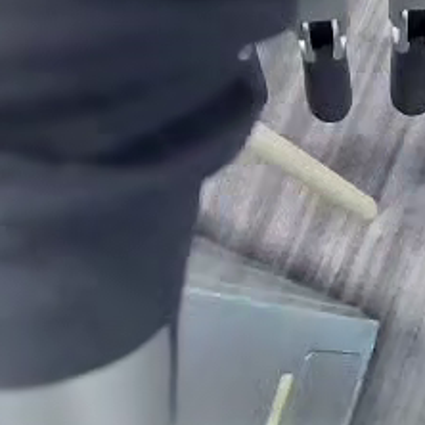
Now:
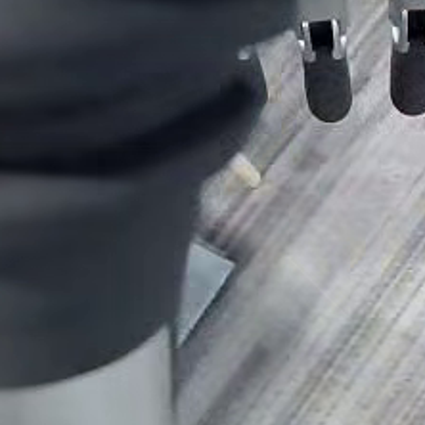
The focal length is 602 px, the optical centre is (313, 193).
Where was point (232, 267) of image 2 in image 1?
[377, 326]
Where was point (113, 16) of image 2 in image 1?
on the gripper
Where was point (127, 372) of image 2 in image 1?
on the gripper
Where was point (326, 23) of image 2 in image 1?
on the gripper
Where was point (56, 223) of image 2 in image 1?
on the gripper
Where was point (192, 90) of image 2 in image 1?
on the gripper
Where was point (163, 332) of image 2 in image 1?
on the gripper
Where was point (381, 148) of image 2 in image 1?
out of view
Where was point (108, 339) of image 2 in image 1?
on the gripper
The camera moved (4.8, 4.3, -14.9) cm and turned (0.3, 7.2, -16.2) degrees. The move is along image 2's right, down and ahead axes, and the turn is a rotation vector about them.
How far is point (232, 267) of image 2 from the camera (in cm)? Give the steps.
Match in image 1: (377, 326)
Lens distortion: small
With the camera's turn undone = (377, 326) rotated by (-0.3, -7.2, 16.2) degrees = (262, 331)
Parallax in y = 331 - 267 = 64 px
Pixels from centre = 331 - 193 = 138 px
Depth = (focal length * move down - pixels from centre * move ahead) / parallax = (602 * 4.3 - 138 * (-14.9)) / 64 = (2588.6 - (-2056.2)) / 64 = 4644.8 / 64 = 72.6 cm
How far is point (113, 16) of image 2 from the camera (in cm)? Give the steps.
Match in image 1: it moves with the camera, so can't triangulate
Depth ≈ 5.3 cm
